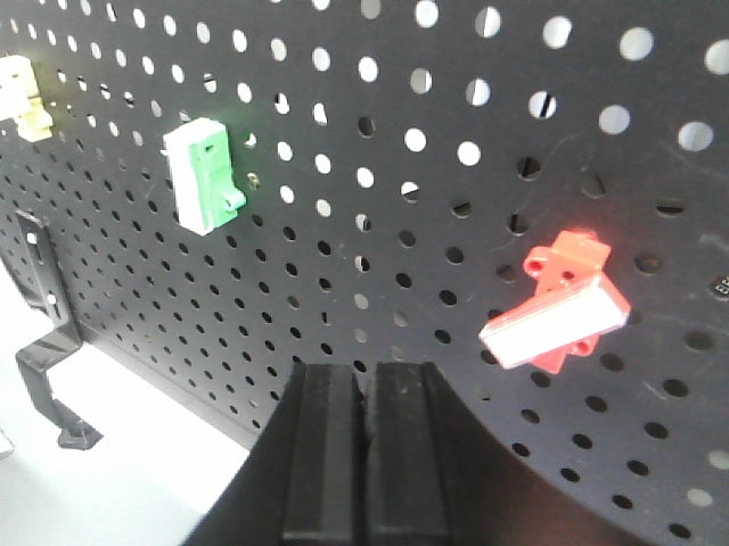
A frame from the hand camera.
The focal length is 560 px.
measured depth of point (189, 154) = 18.4 centimeters
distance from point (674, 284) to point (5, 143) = 34.3 centimeters
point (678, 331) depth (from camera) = 14.8 centimeters
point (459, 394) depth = 20.1 centimeters
